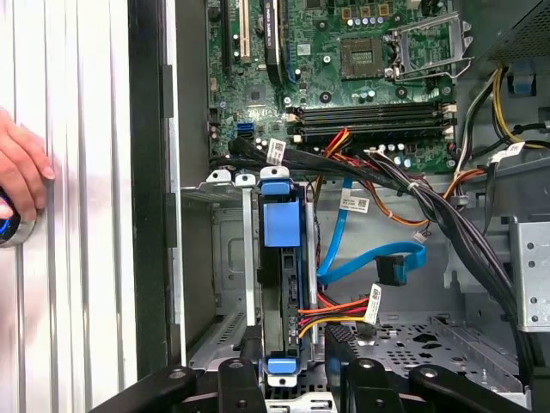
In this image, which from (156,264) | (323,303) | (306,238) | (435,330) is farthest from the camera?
(435,330)

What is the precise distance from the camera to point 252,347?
5.30 inches

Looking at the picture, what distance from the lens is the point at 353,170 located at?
10.77 inches

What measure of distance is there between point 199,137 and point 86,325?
252mm

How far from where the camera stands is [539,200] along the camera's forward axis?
0.217 metres

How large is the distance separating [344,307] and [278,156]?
128 mm

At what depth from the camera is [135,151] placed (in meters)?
0.195

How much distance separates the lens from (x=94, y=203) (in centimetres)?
38.2

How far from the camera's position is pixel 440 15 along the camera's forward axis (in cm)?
31.5

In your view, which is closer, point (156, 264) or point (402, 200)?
point (156, 264)

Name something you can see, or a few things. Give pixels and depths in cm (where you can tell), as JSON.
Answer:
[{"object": "motherboard", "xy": [361, 77], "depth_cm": 33.8}, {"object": "dark plug", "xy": [366, 327]}, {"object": "loose blue plug", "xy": [390, 271], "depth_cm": 16.0}, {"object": "disk", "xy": [288, 277], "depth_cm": 20.6}, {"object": "blue flat wire", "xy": [350, 266]}]

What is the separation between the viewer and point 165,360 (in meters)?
0.190

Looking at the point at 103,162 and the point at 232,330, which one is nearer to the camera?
the point at 232,330

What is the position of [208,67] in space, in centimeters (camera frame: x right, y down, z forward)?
(-6.7, -14.8, 35.2)

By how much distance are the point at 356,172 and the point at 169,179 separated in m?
0.149

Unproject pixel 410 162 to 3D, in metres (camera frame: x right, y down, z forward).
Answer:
(0.132, -0.046, 0.327)

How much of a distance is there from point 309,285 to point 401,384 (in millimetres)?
101

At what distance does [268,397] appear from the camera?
0.651 feet
